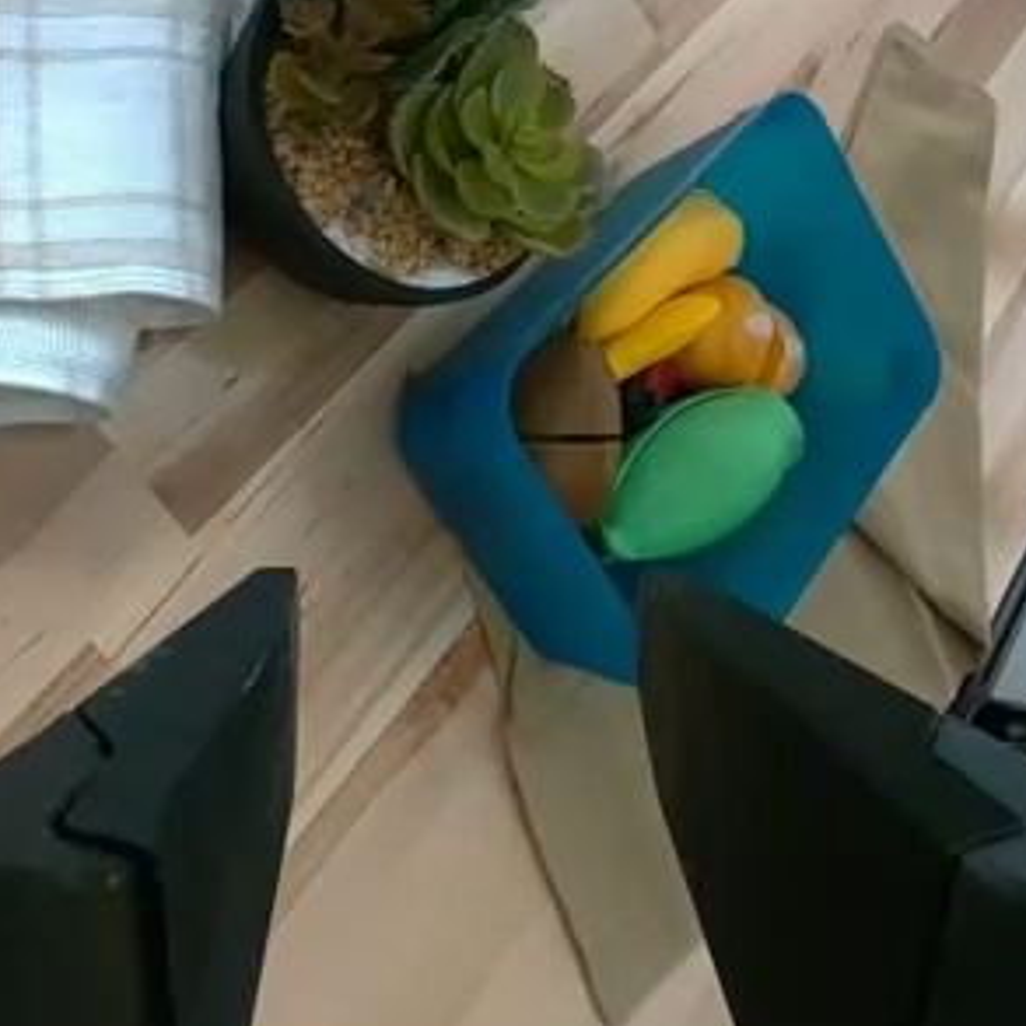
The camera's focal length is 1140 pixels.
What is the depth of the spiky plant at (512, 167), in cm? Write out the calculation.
True size ≈ 5.7 cm
Opposite edges: (447, 77), (572, 250)
Apparent size = √((572 − 447)² + (250 − 77)²) = 213 px
Distance from the camera = focal length × true size / apparent size = 1140 × 5.7 / 213 = 30.5 cm
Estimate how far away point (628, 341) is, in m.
0.390
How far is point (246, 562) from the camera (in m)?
0.332
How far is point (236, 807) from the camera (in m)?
0.077
